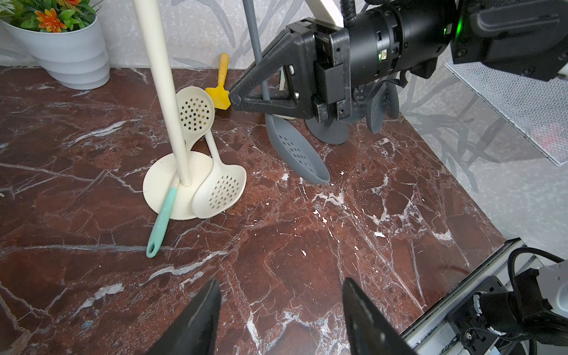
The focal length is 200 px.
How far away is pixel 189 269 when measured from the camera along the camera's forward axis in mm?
313

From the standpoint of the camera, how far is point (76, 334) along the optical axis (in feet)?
0.81

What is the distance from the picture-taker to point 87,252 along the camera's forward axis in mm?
288

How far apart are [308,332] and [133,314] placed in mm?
254

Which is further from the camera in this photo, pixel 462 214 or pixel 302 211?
pixel 462 214

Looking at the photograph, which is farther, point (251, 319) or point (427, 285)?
point (427, 285)

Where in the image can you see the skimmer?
(296, 153)

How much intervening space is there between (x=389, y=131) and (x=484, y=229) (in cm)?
36.3

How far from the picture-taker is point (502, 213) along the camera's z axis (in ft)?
1.96

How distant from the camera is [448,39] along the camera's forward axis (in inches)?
7.03

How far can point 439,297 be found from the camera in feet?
1.34

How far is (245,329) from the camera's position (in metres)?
0.29

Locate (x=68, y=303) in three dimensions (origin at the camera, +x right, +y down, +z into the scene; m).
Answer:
(-0.277, 0.154, 0.257)

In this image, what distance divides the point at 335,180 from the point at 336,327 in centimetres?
27.9

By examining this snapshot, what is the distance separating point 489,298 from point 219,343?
1.650 feet

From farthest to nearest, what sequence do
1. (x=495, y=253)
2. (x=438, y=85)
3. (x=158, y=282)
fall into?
(x=438, y=85) > (x=495, y=253) > (x=158, y=282)

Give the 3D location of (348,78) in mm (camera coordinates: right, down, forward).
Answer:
(52, -73, 158)

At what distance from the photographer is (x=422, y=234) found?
484 millimetres
